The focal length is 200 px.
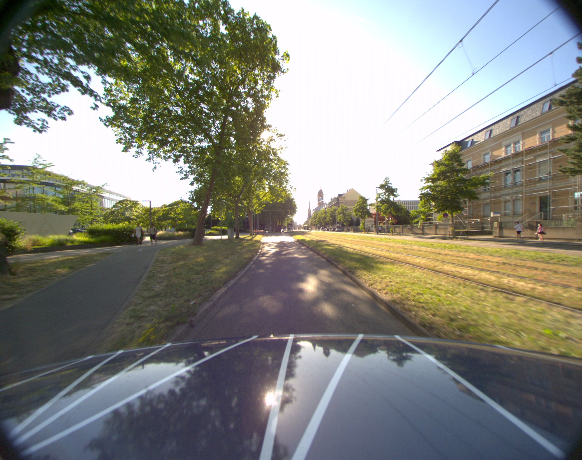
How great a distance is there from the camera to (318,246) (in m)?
15.3

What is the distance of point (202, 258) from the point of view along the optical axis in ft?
34.8

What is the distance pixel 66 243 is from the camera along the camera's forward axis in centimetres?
1299

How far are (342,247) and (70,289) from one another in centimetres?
1320

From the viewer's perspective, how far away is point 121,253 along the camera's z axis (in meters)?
12.2

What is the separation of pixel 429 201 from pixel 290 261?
23148mm

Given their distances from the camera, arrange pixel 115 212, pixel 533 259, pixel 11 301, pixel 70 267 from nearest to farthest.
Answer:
pixel 11 301 < pixel 70 267 < pixel 533 259 < pixel 115 212

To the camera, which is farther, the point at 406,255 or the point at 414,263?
the point at 406,255

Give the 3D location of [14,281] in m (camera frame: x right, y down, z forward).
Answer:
(-7.35, 1.30, 5.42)

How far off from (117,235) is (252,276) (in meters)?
15.2

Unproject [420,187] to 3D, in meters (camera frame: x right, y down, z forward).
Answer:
(16.15, -5.61, 25.66)

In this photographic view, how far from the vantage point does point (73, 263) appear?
8.74 meters

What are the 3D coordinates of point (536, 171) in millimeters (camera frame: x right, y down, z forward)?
(32233, -7956, 27012)

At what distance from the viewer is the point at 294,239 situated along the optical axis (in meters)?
28.0

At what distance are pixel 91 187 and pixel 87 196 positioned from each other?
1.96m

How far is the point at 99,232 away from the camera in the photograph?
16.2 metres

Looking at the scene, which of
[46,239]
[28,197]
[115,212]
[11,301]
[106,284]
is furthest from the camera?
[115,212]

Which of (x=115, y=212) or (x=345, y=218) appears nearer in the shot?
(x=115, y=212)

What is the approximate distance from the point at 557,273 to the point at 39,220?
2749 centimetres

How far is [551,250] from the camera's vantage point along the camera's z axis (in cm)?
1354

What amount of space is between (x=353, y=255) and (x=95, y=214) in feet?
169

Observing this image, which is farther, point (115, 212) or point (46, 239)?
point (115, 212)

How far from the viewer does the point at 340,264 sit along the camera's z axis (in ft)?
27.3
